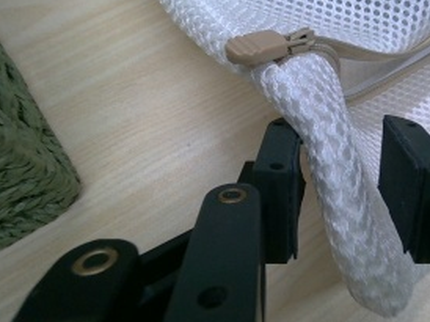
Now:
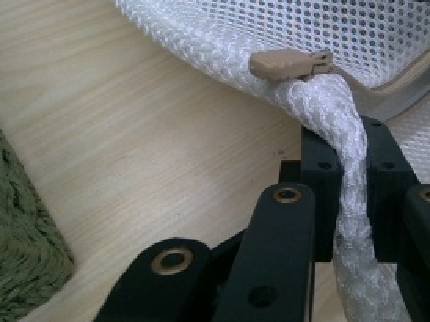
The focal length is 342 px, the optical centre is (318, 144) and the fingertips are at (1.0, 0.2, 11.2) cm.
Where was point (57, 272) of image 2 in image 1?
[64, 189]
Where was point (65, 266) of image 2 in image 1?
[71, 184]
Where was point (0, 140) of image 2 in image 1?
[2, 54]
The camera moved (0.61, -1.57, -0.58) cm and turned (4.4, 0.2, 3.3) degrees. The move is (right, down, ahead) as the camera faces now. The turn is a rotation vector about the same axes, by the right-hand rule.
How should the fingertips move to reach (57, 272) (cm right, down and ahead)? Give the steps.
Same point in image 1: (64, 189)
Lens distortion: small
Corrected for the turn = (64, 189) rotated by (-4.4, -0.2, -3.3) degrees = (62, 231)
Parallax in y = 231 - 272 = -41 px
Pixels from centre = 231 - 144 = 87 px
Depth = (focal length * move down - pixels from centre * move ahead) / parallax = (342 * (-1.57) - 87 * (-0.58)) / (-41) = (-536.94 - (-50.46)) / (-41) = -486.48 / (-41) = 11.9 cm
Right of the camera = (x - centre x) * depth / focal length = (57 - 318) * 11.9 / 342 = -9.1 cm
Down from the camera = (y - centre y) * depth / focal length = (272 - 144) * 11.9 / 342 = 4.5 cm
Offset = (right, down, depth) - fingertips = (-9.1, 4.5, 11.9) - (1.0, 0.2, 11.2) = (-10.1, 4.3, 0.7) cm
Between the fingers? no
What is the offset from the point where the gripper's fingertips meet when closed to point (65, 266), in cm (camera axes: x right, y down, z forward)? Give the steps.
Same point in image 1: (71, 184)
Lens distortion: small
Corrected for the turn = (71, 184) rotated by (-4.4, -0.2, -3.3) degrees = (69, 226)
Parallax in y = 226 - 266 = -40 px
Pixels from centre = 226 - 144 = 82 px
Depth = (focal length * move down - pixels from centre * move ahead) / parallax = (342 * (-1.57) - 82 * (-0.58)) / (-40) = (-536.94 - (-47.56)) / (-40) = -489.38 / (-40) = 12.2 cm
Right of the camera ≈ -9.2 cm
Down from the camera ≈ 4.4 cm
Offset = (right, down, depth) - fingertips = (-9.2, 4.4, 12.2) - (1.0, 0.2, 11.2) = (-10.2, 4.2, 1.0) cm
Between the fingers? no
